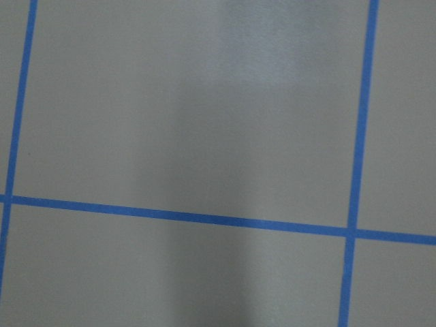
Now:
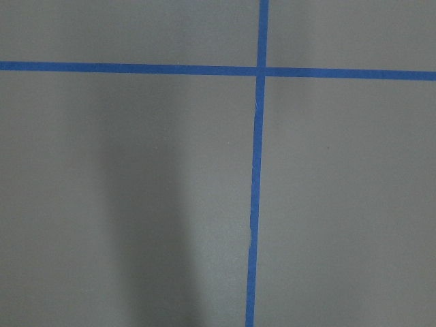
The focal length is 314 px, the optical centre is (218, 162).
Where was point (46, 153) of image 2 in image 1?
[122, 297]
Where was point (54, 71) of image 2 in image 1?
[139, 216]
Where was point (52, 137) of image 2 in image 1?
[130, 281]
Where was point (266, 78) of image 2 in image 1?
[357, 240]
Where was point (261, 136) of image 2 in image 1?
[348, 301]
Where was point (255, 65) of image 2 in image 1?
[344, 225]
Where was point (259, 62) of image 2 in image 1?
[349, 223]
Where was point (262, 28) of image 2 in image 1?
[354, 189]
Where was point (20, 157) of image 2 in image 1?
[96, 298]
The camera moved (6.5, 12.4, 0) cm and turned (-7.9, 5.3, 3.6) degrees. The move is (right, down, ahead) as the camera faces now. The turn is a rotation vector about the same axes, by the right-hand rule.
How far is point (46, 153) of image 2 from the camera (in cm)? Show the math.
Same point in image 1: (122, 297)
Lens distortion: small
Corrected for the turn = (122, 297) rotated by (7.9, -5.3, -3.6) degrees = (102, 258)
Shift in y = 258 − 153 = 105 px
Pixels from centre = 258 − 162 = 96 px
Depth = (focal length × move down − pixels from centre × move ahead) ÷ shift = (314 × 12.4 − 96 × 0) ÷ 105 = (3893.6 − 0) ÷ 105 = 3893.6 ÷ 105 = 37.1 cm
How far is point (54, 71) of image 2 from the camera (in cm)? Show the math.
Same point in image 1: (139, 216)
Lens distortion: small
Corrected for the turn = (139, 216) rotated by (7.9, -5.3, -3.6) degrees = (111, 179)
Shift in y = 179 − 71 = 108 px
Pixels from centre = 179 − 162 = 17 px
Depth = (focal length × move down − pixels from centre × move ahead) ÷ shift = (314 × 12.4 − 17 × 0) ÷ 108 = (3893.6 − 0) ÷ 108 = 3893.6 ÷ 108 = 36.1 cm
